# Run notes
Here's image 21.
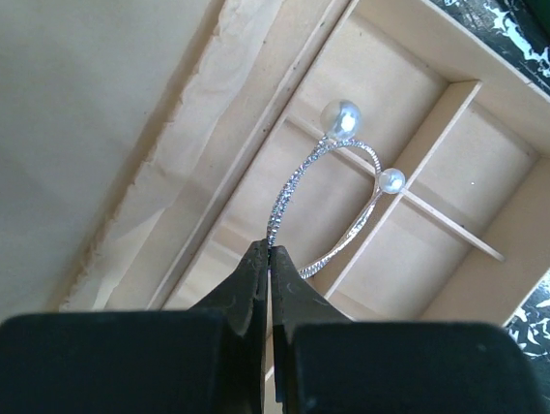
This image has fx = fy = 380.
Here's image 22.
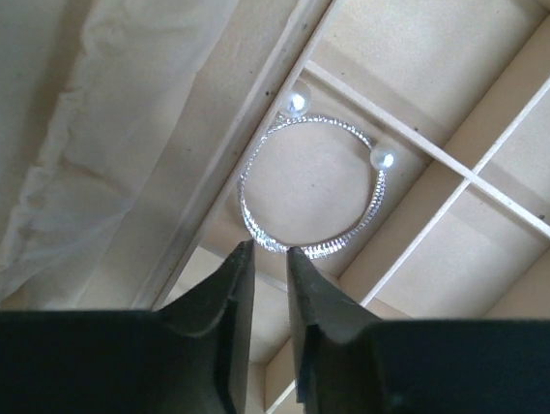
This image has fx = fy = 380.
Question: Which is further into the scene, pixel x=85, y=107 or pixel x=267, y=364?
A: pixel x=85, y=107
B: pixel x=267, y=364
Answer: B

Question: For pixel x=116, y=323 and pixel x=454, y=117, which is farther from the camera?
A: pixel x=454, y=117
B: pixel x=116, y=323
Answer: A

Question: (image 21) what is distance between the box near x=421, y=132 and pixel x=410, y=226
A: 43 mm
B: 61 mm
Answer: B

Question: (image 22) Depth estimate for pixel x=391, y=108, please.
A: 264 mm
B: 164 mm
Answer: B

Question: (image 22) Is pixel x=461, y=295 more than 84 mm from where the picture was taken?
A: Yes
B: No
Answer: A

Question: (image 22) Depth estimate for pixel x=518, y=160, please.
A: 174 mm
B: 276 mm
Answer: A

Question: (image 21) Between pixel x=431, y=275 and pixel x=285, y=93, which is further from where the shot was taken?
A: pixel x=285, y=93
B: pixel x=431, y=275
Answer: B

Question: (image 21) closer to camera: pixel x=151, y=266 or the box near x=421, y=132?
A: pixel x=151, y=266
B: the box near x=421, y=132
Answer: A

